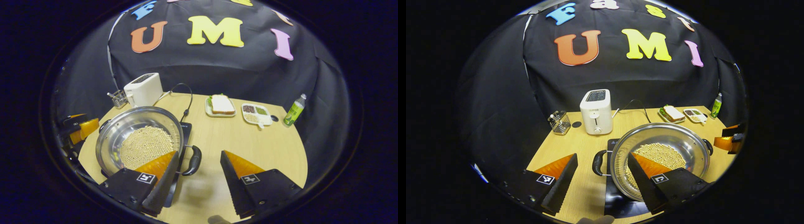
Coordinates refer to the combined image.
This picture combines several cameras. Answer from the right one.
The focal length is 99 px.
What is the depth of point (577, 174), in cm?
24.7
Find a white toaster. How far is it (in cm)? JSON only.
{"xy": [596, 111], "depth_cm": 34.5}
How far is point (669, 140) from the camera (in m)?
0.253
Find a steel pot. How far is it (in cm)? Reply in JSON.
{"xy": [687, 140], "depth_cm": 21.4}
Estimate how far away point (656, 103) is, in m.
0.635
